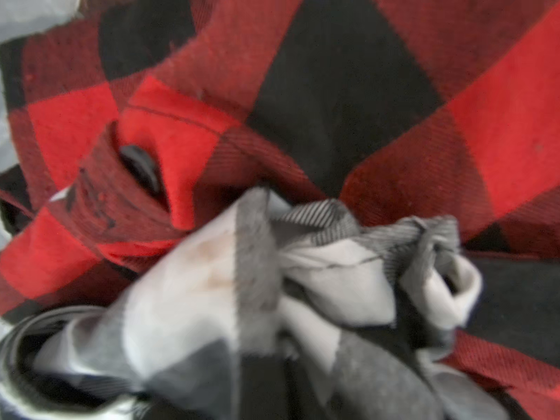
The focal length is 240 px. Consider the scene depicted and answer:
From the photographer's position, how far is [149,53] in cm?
9.0

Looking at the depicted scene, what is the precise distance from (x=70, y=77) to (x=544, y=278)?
0.173 metres

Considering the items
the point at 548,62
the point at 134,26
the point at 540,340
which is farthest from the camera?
the point at 134,26

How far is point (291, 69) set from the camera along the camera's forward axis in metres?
0.059

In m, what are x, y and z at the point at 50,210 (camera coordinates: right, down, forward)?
(-0.079, 0.000, 0.088)

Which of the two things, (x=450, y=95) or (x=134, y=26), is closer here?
(x=450, y=95)

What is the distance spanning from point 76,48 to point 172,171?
77 mm

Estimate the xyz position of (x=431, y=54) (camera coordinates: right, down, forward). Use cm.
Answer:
(3.5, -3.3, 5.1)

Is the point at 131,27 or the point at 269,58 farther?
the point at 131,27

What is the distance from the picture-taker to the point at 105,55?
0.303 ft

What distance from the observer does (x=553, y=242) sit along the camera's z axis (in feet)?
0.198

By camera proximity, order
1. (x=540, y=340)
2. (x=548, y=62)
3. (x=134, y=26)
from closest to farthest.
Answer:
(x=548, y=62) < (x=540, y=340) < (x=134, y=26)

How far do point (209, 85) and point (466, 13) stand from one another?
6.1cm

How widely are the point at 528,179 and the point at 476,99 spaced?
24mm

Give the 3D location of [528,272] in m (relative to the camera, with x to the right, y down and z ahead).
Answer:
(0.072, 0.017, 0.063)

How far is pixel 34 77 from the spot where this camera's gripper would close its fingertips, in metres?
0.144

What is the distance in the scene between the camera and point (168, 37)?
8.9 cm

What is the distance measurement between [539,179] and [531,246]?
0.068 feet

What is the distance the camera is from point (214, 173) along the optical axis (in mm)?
68

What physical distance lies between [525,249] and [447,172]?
35mm

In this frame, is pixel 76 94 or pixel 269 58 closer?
pixel 269 58

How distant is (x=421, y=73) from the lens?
0.174ft

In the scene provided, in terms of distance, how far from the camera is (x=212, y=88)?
2.53 inches

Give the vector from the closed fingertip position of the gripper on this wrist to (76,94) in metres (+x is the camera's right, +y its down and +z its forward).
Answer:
(-0.085, -0.092, 0.001)

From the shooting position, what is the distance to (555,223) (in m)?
0.058

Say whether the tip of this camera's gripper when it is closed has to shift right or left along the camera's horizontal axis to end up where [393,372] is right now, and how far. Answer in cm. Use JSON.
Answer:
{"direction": "right", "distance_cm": 1.8}
